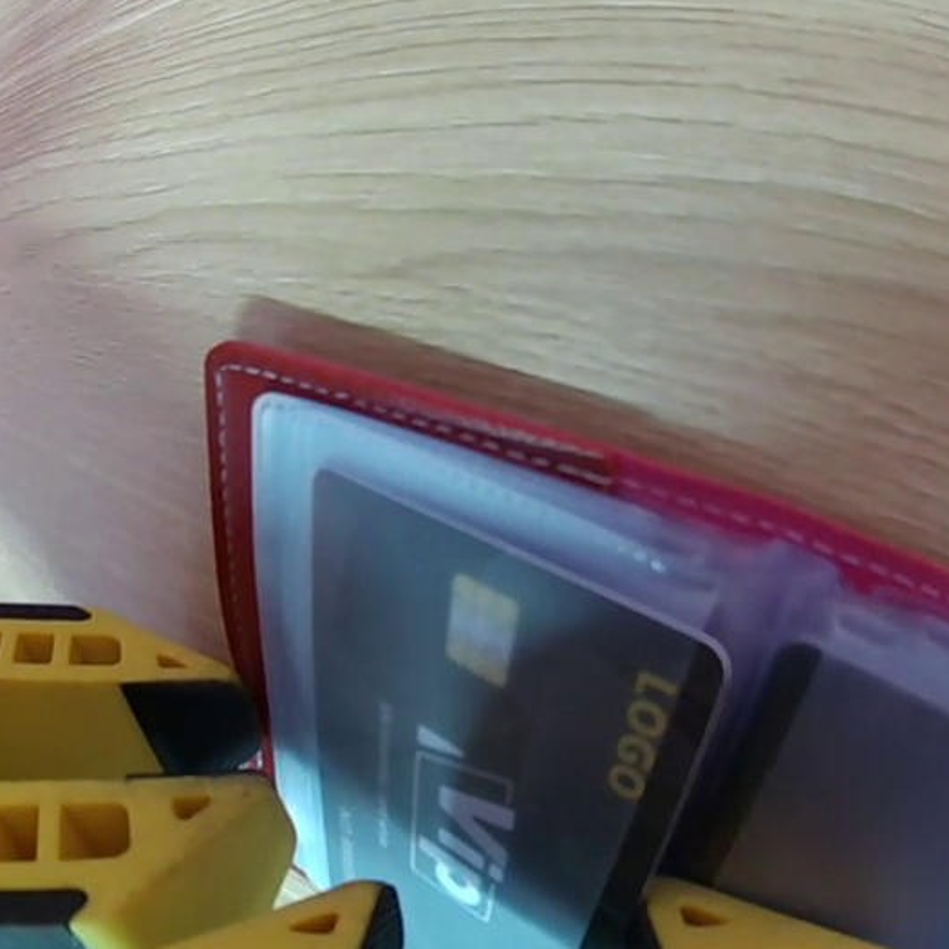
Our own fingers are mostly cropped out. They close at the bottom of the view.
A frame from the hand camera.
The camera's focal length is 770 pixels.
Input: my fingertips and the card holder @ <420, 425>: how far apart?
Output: 6.2cm.
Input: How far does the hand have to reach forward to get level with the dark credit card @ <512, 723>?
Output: 0.7cm.
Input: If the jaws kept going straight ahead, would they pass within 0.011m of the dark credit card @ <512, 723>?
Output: No.
